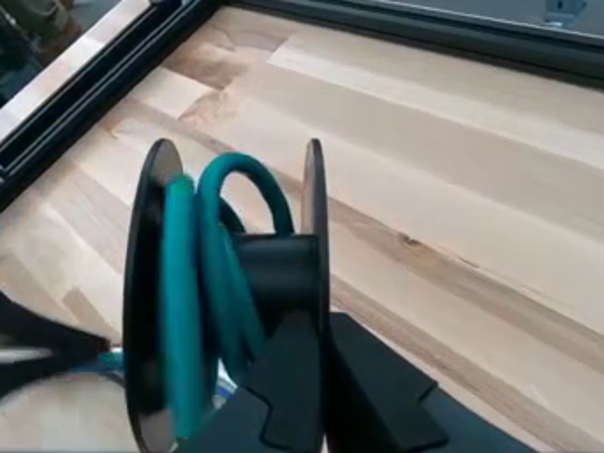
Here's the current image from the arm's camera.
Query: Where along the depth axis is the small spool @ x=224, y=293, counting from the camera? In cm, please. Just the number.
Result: 11.2
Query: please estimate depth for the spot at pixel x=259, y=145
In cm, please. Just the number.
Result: 44.0
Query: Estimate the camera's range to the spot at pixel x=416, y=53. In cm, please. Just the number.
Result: 43.4
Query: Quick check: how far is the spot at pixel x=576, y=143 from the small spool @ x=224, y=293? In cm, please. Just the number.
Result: 28.6
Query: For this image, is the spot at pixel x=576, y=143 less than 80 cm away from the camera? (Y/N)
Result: Y
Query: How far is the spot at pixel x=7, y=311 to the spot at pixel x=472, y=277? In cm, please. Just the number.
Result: 22.7
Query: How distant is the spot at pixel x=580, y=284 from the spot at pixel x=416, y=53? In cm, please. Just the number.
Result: 22.2
